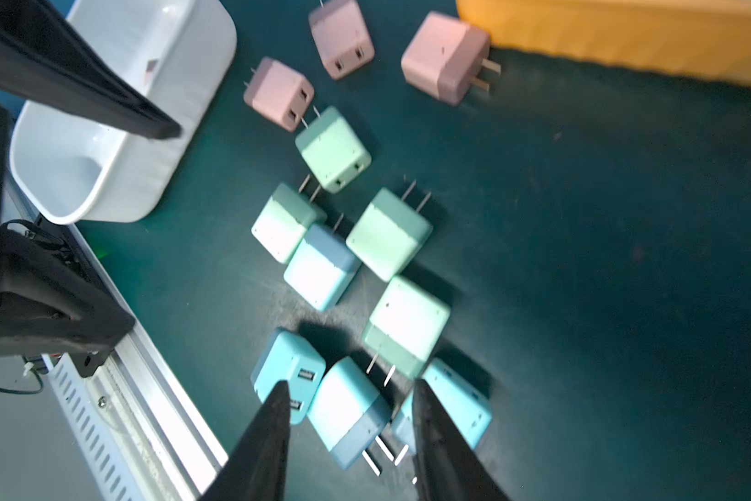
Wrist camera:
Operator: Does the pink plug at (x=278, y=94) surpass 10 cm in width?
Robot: nope
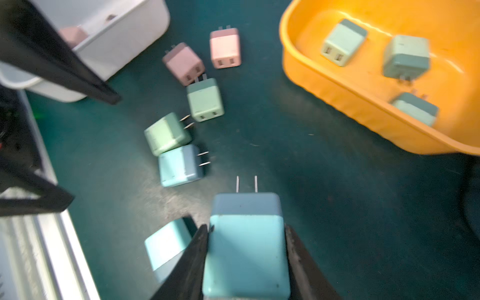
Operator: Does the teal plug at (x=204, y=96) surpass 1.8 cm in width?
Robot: yep
